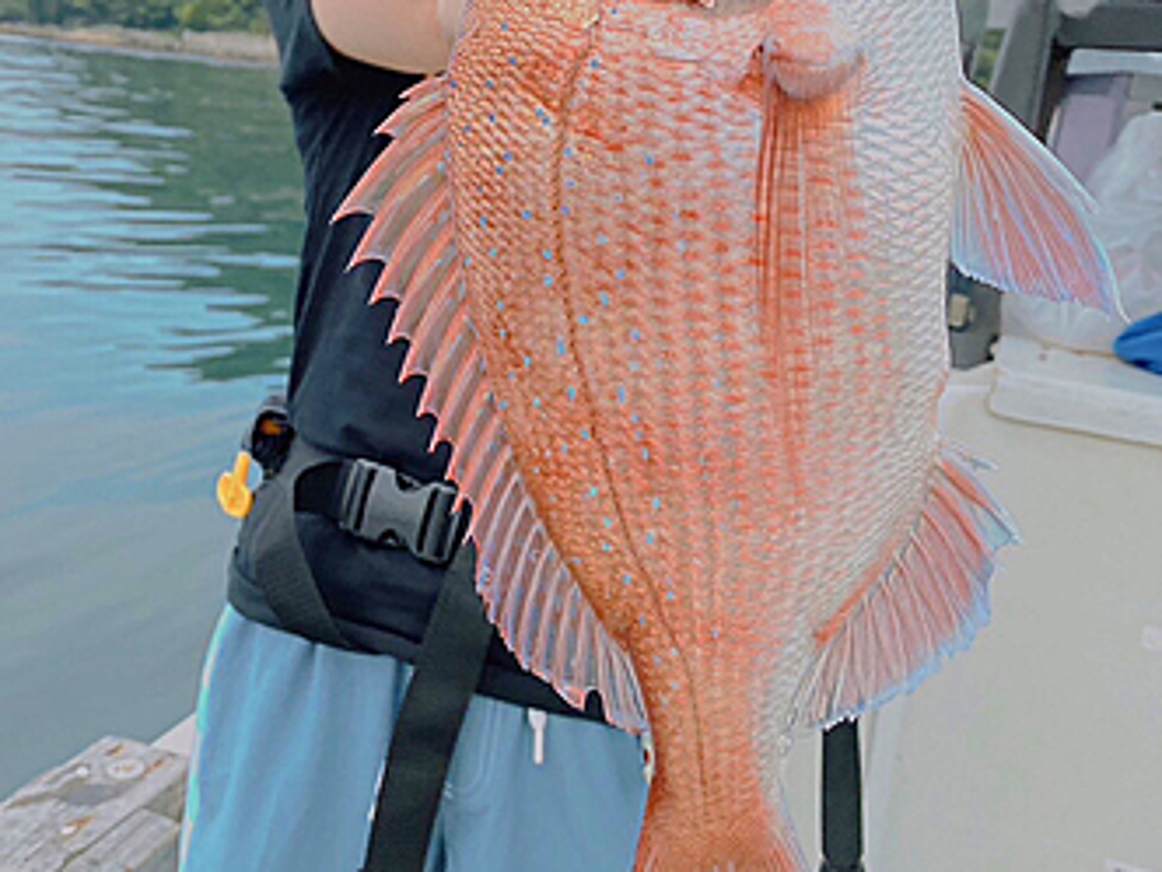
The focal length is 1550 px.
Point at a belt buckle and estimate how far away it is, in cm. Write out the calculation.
Pixel: (397, 509)
Opposite edges: (341, 485), (456, 537)
Size in the image = √((456 − 341)² + (537 − 485)²) = 126 px
Actual size ≈ 8.9 cm
Depth = focal length × actual size / size in the image = 1550 × 8.9 / 126 = 109.5 cm
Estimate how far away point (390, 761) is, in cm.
106.8
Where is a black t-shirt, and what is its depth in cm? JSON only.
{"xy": [341, 299], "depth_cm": 114.9}
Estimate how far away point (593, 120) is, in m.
0.731
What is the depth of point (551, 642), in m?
0.819
